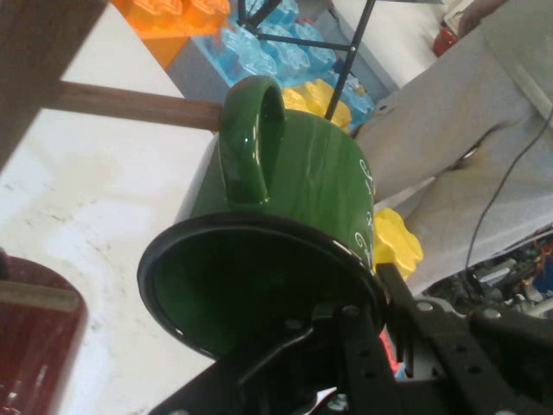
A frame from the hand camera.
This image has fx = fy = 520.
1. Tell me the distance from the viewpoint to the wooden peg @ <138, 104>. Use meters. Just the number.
0.168
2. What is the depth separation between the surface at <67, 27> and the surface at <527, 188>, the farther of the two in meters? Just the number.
0.719
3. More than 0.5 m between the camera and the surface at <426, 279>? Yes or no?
yes
